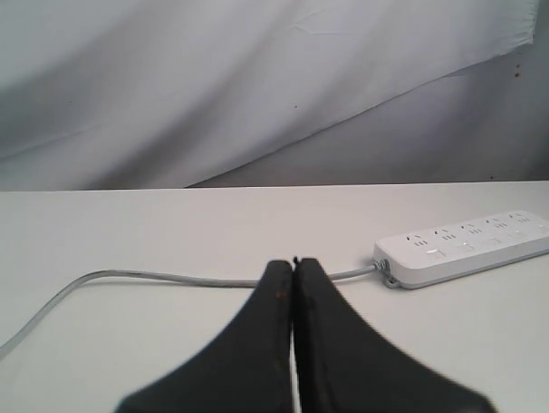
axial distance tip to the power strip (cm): 34
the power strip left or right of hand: right
